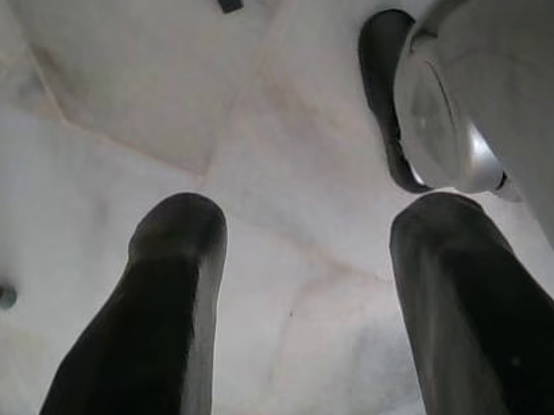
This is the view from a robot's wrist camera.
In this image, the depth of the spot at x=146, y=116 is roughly 0.59 meters.
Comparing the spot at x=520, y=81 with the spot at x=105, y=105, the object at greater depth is the spot at x=105, y=105.
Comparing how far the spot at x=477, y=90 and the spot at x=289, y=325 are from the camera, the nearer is the spot at x=477, y=90.
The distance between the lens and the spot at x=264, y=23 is 0.56 meters.
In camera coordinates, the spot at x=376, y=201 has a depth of 0.61 meters.
